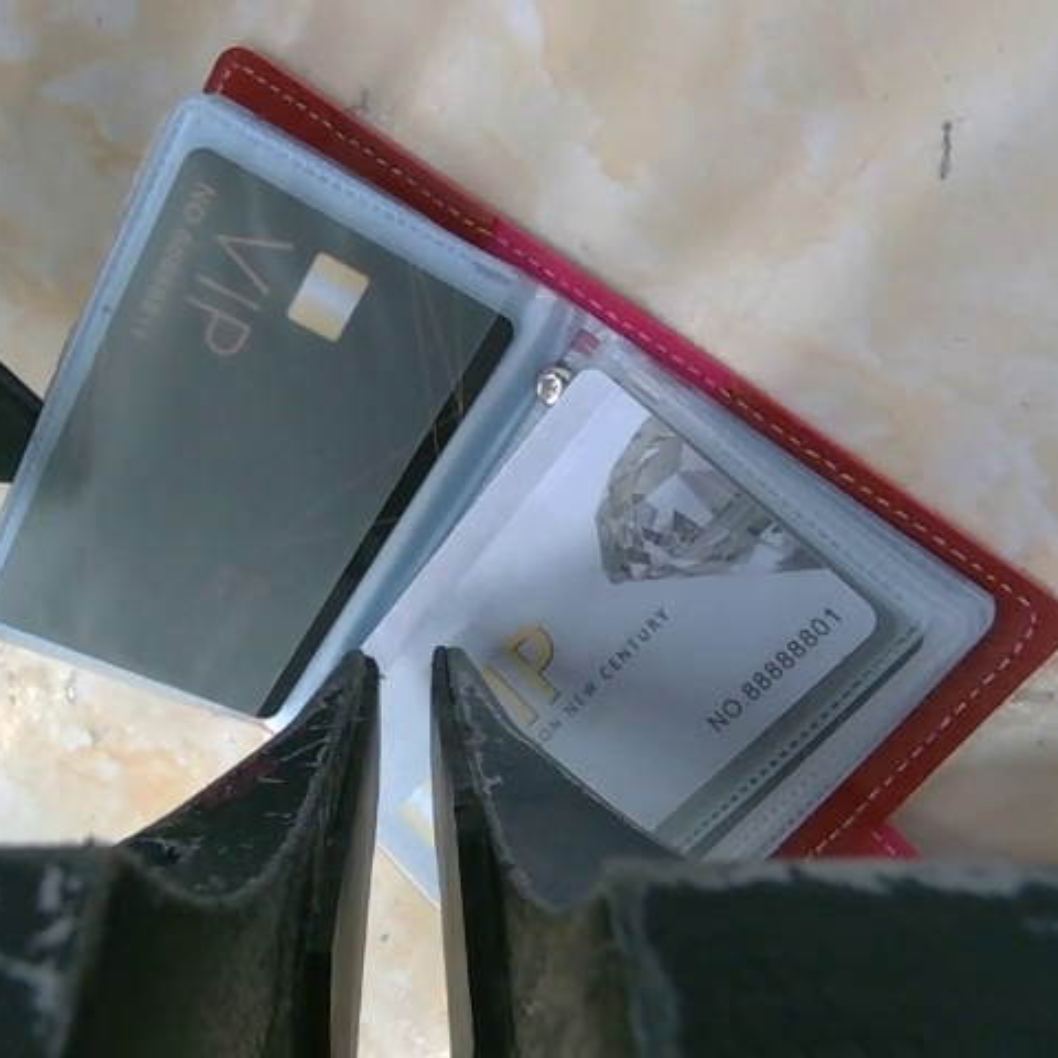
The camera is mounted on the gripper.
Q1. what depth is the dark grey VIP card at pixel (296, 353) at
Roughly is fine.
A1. 0.14 m

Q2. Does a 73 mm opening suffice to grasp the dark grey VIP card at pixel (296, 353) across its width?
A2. yes

